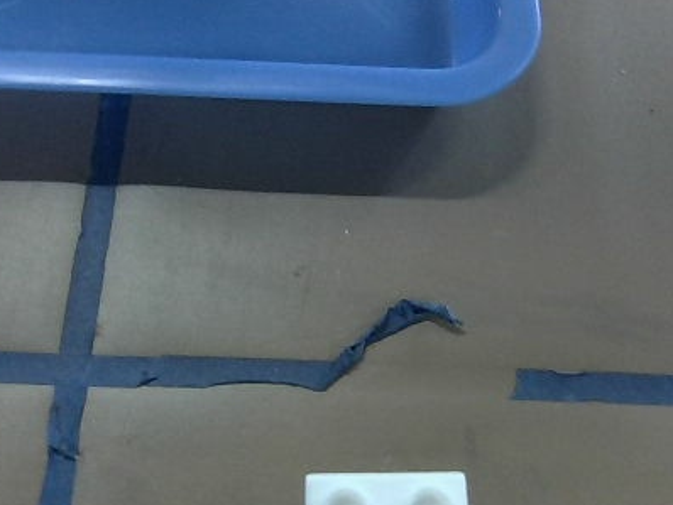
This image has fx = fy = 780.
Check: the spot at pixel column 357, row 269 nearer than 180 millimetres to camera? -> no
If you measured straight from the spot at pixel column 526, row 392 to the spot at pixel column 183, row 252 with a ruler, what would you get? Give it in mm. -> roughly 118 millimetres
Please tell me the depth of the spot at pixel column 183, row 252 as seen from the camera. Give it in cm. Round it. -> roughly 25 centimetres
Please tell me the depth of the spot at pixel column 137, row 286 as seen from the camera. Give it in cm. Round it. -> roughly 25 centimetres
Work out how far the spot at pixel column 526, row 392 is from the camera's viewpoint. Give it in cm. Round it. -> roughly 24 centimetres
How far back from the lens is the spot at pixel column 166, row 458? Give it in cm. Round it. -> roughly 23 centimetres
